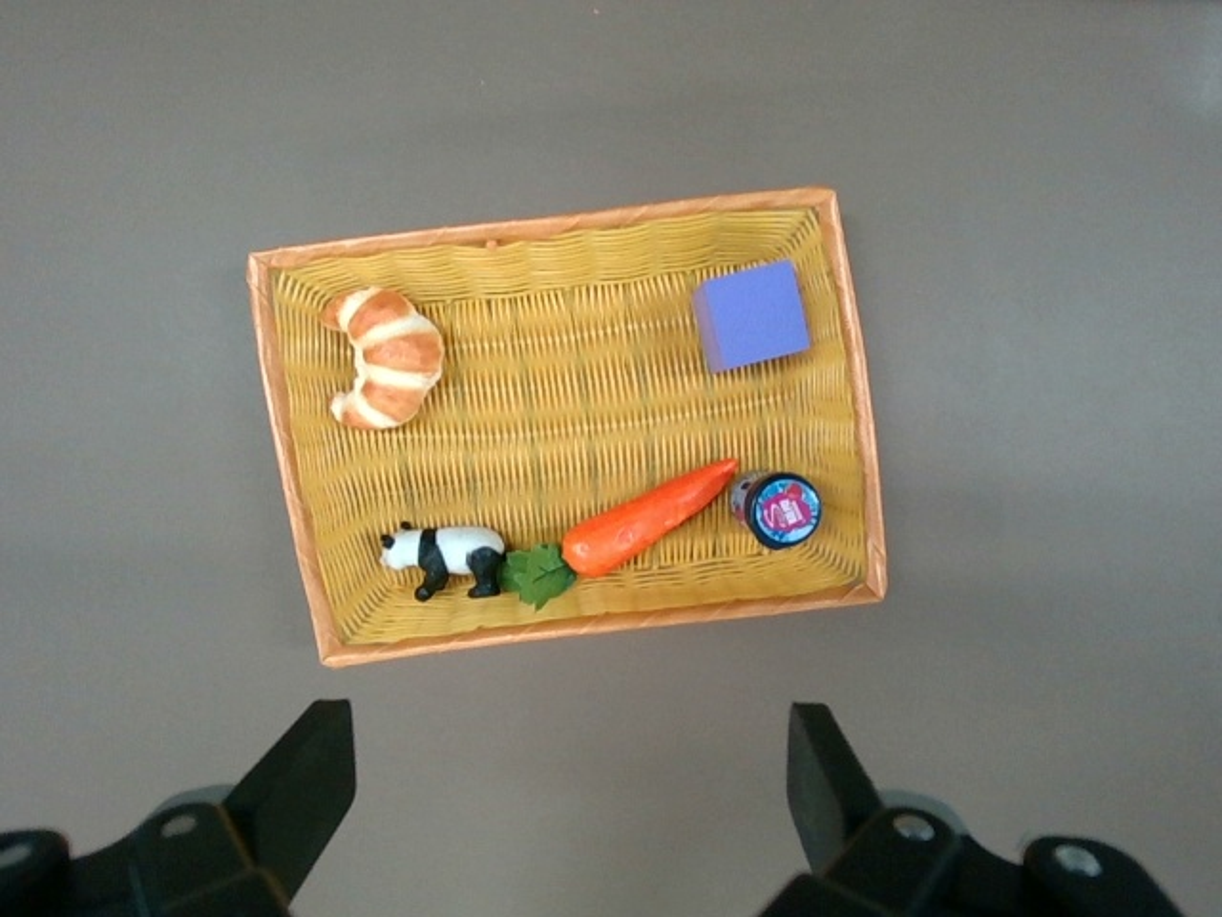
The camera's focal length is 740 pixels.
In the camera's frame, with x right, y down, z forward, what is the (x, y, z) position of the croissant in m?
(-0.152, -0.085, 0.509)
